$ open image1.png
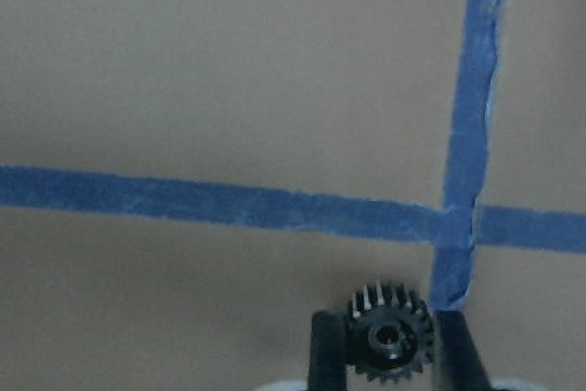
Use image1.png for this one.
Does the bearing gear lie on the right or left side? Right.
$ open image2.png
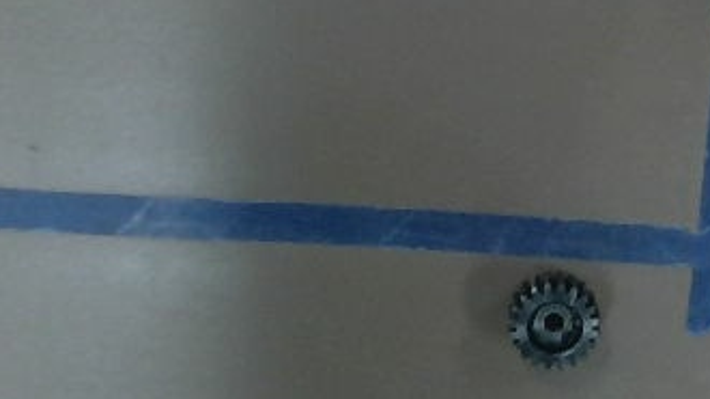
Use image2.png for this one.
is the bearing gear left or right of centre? Right.
